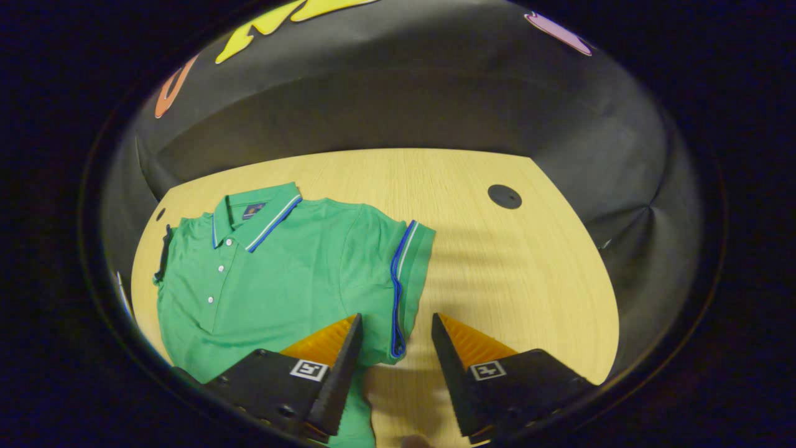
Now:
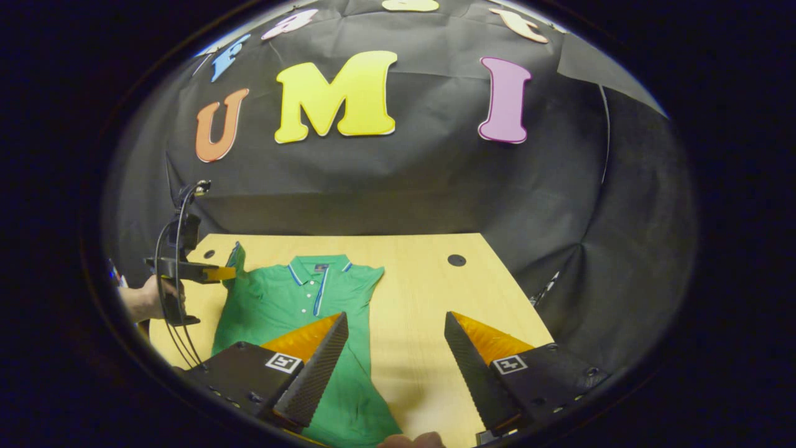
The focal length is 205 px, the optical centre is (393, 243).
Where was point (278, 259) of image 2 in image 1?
[210, 203]
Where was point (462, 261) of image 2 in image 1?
[515, 199]
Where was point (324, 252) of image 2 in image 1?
[269, 184]
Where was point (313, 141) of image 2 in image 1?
out of view
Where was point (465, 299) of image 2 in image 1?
[527, 286]
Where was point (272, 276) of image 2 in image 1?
[195, 233]
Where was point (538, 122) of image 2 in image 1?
out of view
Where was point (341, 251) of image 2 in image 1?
[295, 178]
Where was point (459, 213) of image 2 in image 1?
[504, 117]
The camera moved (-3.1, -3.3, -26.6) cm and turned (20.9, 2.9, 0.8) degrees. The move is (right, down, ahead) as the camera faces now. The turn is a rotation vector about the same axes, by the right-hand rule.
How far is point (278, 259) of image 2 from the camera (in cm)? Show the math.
Same point in image 1: (210, 203)
Lens distortion: too large to triangulate
Estimated depth ~ 52.2 cm
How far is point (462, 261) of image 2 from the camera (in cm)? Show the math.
Same point in image 1: (515, 199)
Lens distortion: too large to triangulate
Estimated depth ~ 52.2 cm
